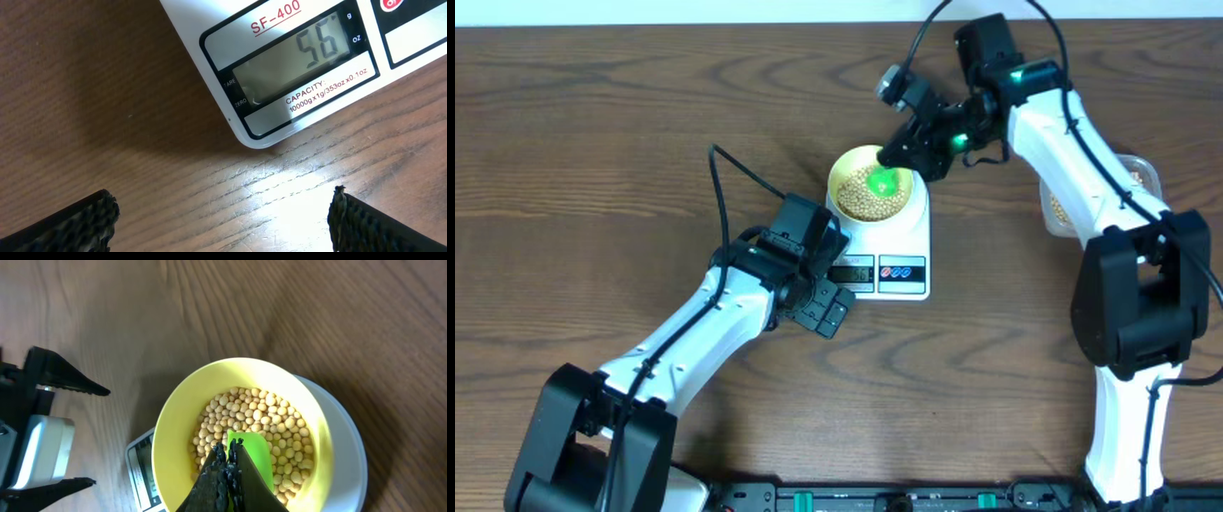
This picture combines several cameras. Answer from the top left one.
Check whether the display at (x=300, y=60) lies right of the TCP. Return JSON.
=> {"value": true}
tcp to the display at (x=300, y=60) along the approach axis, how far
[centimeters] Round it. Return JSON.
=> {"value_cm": 4}
